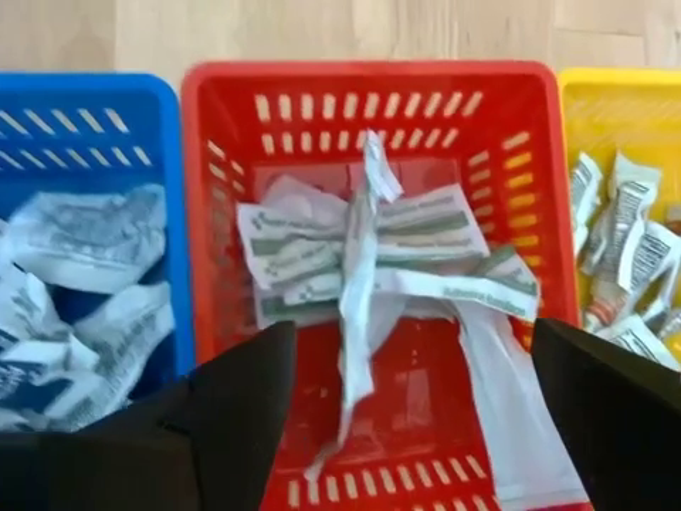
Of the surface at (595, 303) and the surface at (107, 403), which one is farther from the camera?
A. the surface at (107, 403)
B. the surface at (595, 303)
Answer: B
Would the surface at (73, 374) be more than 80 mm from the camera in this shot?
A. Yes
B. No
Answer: A
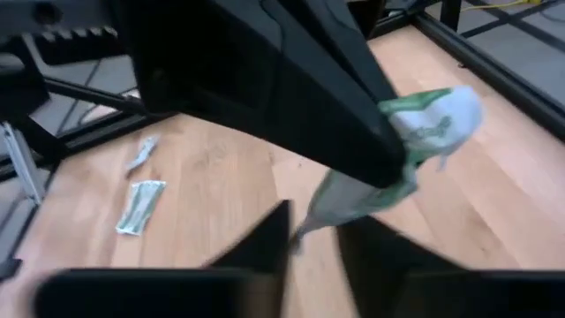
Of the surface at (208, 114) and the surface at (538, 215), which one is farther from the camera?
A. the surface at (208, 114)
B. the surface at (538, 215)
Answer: B
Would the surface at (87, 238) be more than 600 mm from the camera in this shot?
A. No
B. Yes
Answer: A
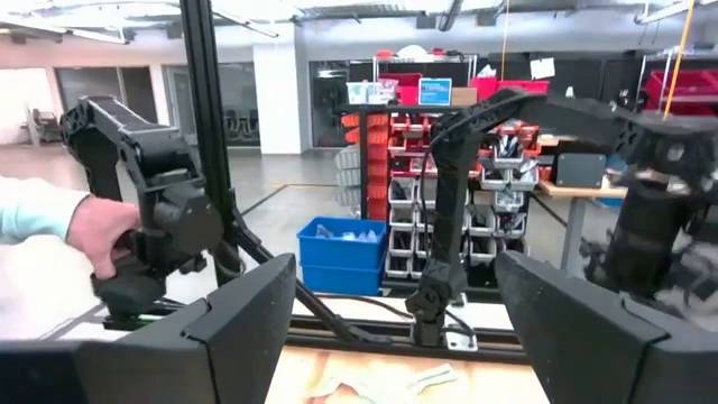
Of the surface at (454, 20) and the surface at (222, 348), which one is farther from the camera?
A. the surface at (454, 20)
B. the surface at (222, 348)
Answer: A
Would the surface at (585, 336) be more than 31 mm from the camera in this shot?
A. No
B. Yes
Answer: B
